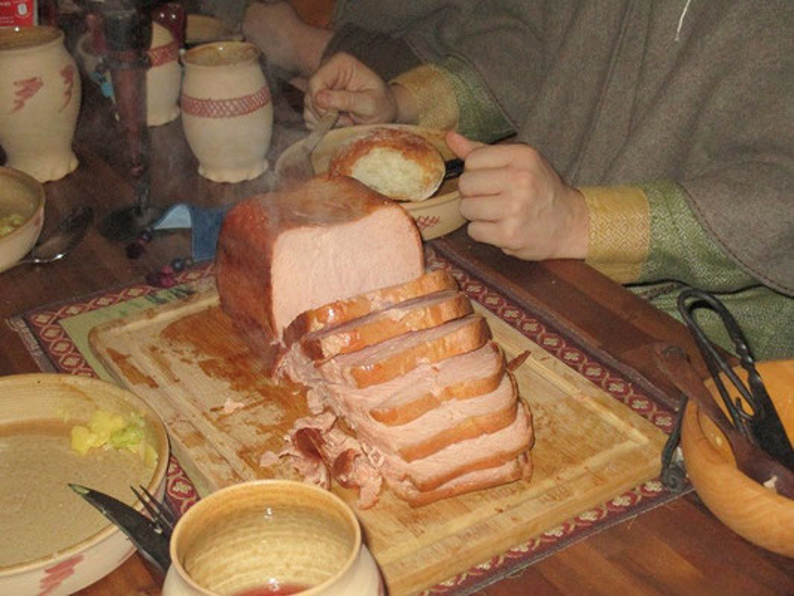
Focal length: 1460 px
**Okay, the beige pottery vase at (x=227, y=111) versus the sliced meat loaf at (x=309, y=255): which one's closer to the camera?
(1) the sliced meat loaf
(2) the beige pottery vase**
1

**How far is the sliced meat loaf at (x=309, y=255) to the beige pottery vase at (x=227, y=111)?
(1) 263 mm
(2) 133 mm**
1

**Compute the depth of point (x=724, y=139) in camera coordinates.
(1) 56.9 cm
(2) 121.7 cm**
2

